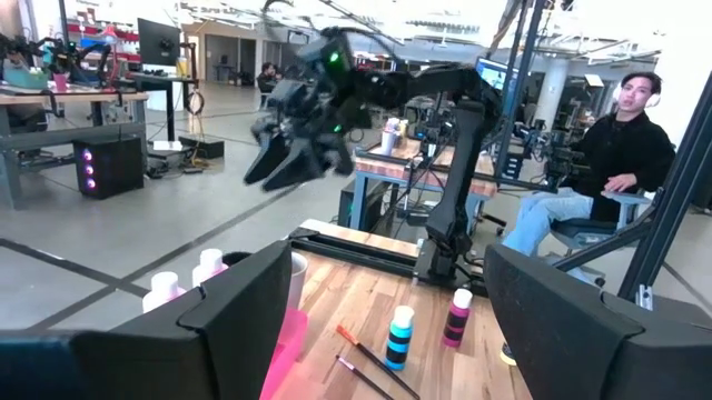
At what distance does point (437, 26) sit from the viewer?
4642 millimetres

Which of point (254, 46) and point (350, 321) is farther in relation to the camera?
point (254, 46)

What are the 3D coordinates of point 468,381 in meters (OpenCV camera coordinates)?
(0.171, 0.276, 0.554)

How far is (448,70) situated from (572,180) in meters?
1.330

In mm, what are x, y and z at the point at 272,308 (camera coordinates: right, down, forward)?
(-21, 26, 88)

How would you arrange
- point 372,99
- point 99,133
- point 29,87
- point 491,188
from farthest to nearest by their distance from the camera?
point 99,133, point 29,87, point 491,188, point 372,99

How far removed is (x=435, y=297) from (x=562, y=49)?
4.737 metres

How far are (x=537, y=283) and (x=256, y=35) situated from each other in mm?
5829

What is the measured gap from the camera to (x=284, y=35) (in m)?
5.137

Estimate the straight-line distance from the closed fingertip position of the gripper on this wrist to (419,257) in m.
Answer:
0.786

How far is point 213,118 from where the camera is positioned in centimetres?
555.4

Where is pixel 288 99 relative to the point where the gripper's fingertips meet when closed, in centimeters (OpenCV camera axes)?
(-9.8, -15.1, 34.7)

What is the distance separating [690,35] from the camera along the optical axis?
355.4cm

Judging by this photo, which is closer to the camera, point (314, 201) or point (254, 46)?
point (314, 201)

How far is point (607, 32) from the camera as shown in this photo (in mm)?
4211

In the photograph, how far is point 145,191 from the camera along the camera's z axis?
3507mm

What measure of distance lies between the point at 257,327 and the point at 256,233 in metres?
2.992

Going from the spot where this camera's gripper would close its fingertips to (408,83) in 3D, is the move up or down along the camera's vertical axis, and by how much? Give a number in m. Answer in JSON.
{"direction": "up", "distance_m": 0.208}

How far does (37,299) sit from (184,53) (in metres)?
2.762

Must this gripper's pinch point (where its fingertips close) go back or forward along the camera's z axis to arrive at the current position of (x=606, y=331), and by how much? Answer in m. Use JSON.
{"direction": "back", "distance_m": 0.048}

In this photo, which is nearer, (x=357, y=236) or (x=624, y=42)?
(x=357, y=236)

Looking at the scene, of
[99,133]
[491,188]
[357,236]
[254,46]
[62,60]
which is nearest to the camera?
[357,236]

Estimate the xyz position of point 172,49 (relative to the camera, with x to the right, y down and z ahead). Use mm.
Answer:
(-1855, -1544, 3578)

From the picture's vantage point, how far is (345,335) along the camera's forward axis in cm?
61.9

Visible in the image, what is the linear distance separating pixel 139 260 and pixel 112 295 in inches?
15.47

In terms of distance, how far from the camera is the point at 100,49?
3.186 meters

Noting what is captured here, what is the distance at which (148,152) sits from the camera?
406.7 centimetres
